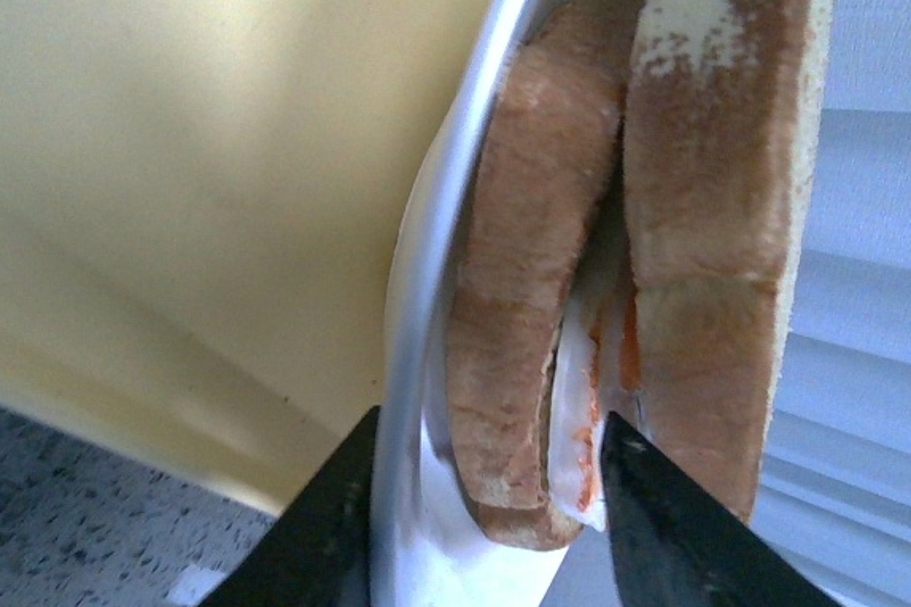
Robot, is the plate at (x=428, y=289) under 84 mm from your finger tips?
Yes.

